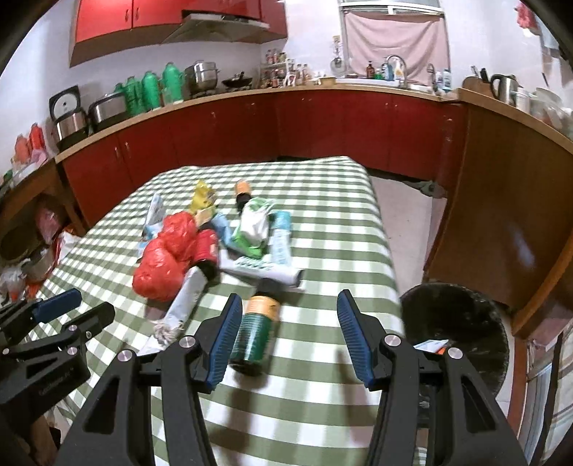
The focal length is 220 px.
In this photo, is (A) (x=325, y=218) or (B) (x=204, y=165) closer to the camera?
(A) (x=325, y=218)

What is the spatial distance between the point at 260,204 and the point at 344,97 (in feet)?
5.602

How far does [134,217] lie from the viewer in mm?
324

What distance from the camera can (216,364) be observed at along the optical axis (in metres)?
0.069

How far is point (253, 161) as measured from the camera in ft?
6.106

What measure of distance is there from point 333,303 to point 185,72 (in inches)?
78.13

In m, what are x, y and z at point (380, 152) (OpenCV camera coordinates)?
(0.754, -0.661, 1.621)

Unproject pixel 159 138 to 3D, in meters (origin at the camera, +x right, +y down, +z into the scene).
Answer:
(-0.764, -0.577, 1.100)

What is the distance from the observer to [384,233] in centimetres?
24.3

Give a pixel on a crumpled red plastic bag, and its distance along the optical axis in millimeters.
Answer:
(165, 260), 163 millimeters

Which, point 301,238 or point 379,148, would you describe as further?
point 379,148

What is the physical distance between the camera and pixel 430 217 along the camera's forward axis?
1.218 metres

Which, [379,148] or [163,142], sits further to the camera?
[379,148]

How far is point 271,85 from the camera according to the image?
2024 millimetres

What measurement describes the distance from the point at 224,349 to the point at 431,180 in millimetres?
1907

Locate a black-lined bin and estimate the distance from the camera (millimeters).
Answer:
(457, 329), 269 millimeters

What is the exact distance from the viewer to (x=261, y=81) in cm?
208.0

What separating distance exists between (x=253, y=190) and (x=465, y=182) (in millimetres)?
629

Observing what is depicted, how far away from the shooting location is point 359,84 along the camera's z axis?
5.824 feet

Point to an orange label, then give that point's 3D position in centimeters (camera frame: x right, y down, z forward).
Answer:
(263, 307), at (-1.5, 4.9, 14.1)
